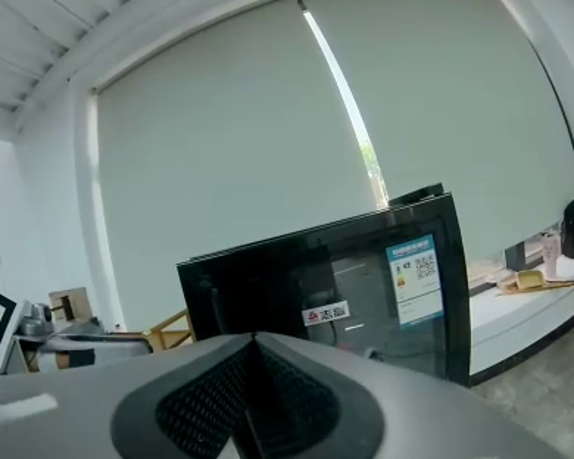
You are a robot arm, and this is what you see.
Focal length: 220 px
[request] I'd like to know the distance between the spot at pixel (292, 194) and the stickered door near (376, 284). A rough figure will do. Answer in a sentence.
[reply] A string stretched from the spot at pixel (292, 194) to the stickered door near (376, 284) would measure 0.93 m.
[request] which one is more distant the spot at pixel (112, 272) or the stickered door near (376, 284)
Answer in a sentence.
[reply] Given the spot at pixel (112, 272) and the stickered door near (376, 284), the farther one from the lens is the spot at pixel (112, 272).
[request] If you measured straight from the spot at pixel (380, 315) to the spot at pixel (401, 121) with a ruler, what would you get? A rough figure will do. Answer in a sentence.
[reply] The straight-line distance between the spot at pixel (380, 315) and the spot at pixel (401, 121) is 1.19 m.
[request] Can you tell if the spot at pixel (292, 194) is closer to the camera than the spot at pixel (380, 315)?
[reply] No
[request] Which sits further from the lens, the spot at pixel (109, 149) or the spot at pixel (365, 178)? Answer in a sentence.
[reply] Of the spot at pixel (365, 178) and the spot at pixel (109, 149), the one with the larger depth is the spot at pixel (109, 149).
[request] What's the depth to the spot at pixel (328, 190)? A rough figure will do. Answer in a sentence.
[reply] The camera is separated from the spot at pixel (328, 190) by 1.16 m.
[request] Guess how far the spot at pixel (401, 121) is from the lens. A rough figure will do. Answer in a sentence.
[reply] From the lens, the spot at pixel (401, 121) is about 1.10 m away.
